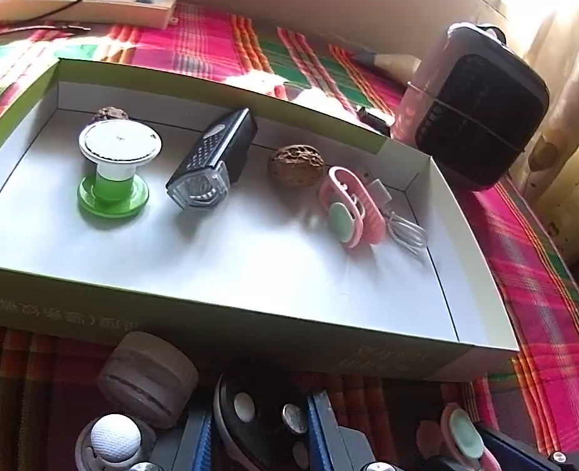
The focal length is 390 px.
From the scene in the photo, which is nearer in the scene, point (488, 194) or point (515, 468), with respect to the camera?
point (515, 468)

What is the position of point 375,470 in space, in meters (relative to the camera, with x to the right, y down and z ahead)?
(0.020, 0.051, 0.073)

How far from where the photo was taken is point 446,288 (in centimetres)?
21.0

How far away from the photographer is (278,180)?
0.679 feet

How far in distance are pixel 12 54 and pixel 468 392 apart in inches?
15.49

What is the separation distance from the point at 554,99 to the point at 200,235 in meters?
0.525

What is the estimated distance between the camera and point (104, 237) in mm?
147

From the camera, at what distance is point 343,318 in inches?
6.63

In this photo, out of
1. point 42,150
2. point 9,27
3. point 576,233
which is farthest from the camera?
point 576,233

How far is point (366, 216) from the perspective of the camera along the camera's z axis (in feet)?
0.685

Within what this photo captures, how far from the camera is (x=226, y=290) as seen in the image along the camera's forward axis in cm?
15.3

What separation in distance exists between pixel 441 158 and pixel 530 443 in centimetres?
22.7

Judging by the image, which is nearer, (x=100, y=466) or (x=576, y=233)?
(x=100, y=466)

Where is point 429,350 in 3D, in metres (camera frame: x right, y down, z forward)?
(0.054, 0.042, 0.136)

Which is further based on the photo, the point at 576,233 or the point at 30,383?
the point at 576,233

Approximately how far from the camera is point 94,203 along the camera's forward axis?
14.9 cm

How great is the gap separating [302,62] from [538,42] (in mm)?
374

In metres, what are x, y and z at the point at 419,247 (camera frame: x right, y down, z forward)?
(0.079, 0.005, 0.226)

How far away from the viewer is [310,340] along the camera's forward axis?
120mm

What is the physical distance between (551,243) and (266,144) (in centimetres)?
36.0

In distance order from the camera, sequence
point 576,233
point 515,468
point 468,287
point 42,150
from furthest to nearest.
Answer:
1. point 576,233
2. point 468,287
3. point 42,150
4. point 515,468

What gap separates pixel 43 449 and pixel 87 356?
0.036 meters

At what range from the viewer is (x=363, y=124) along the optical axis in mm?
332
